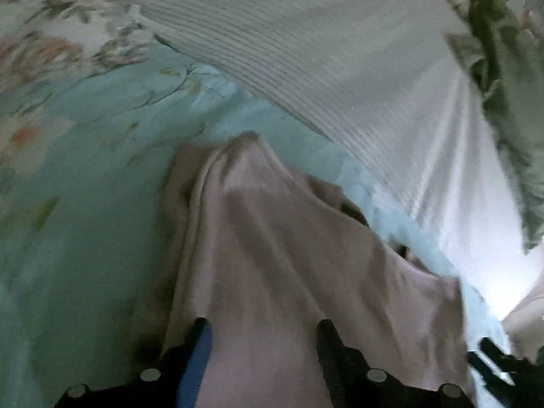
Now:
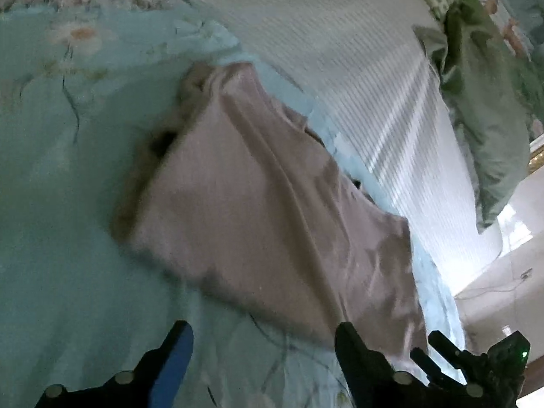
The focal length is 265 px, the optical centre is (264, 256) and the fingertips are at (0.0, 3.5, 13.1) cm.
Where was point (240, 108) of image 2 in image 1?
[252, 206]
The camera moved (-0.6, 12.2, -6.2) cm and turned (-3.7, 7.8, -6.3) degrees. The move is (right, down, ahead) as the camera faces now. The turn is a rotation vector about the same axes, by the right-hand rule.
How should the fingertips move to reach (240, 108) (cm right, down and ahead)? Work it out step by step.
Same point in image 1: (252, 206)
Lens distortion: too large to triangulate
Depth by eye ≈ 27.9 cm
Right of the camera ≈ -2.7 cm
Down from the camera ≈ -17.7 cm
Offset = (right, down, depth) − fingertips = (-2.7, -17.7, 27.9) − (0.0, 3.5, 13.1) = (-2.7, -21.2, 14.8) cm
Between the fingers? no
